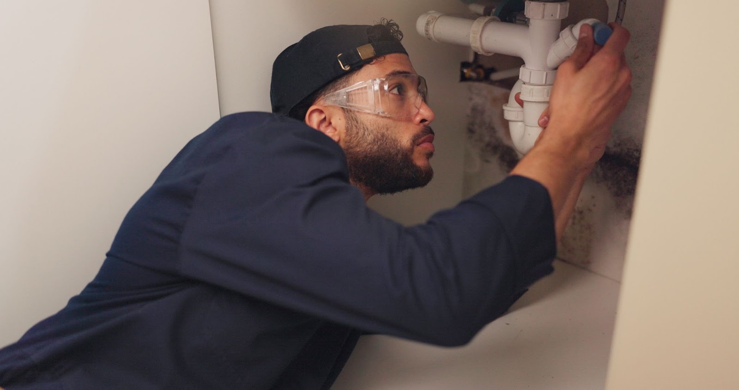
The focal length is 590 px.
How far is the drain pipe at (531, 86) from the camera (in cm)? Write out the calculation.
Edges: (419, 17), (547, 107)
True size ~ 26.3 cm
Size in the image = sqrt((547 - 419)**2 + (107 - 17)**2) = 156 px
Depth = focal length * true size / size in the image = 590 * 26.3 / 156 = 99.5 cm
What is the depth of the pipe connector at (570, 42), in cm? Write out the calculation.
Edges: (546, 61), (611, 28)
True size ~ 11.1 cm
Size in the image = sqrt((611 - 546)**2 + (61 - 28)**2) = 73 px
Depth = focal length * true size / size in the image = 590 * 11.1 / 73 = 89.7 cm
